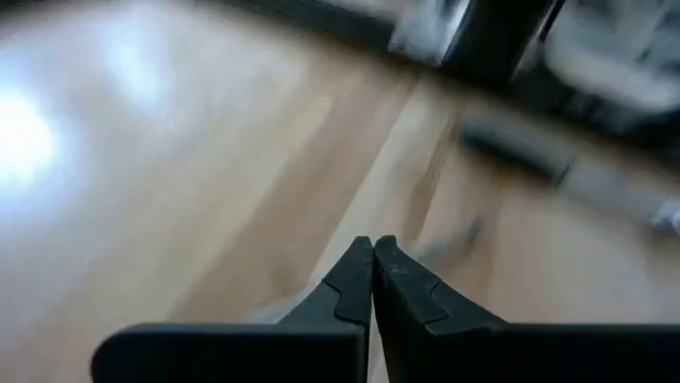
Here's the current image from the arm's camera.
[INFO] more distant of the point at (181, 43) / the point at (237, 202): The point at (181, 43).
[INFO] range to the point at (247, 43): 29 cm.
[INFO] the point at (164, 85) depth estimate: 24 cm.
[INFO] the point at (470, 76) depth from viewpoint: 30 cm.
